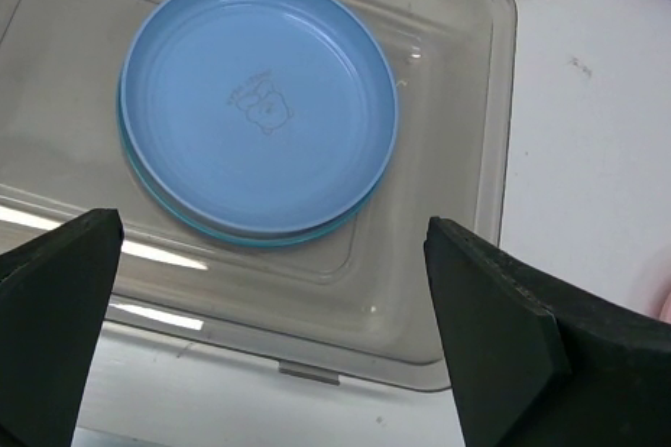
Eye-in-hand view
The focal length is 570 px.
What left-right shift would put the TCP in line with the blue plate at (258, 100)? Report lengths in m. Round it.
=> 0.02 m left.
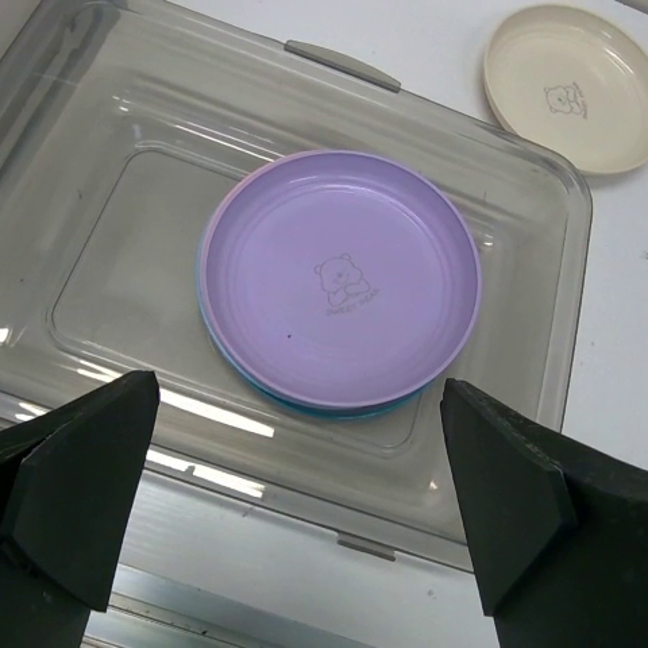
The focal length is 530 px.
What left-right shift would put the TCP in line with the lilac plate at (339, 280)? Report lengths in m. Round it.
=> 0.02 m right.
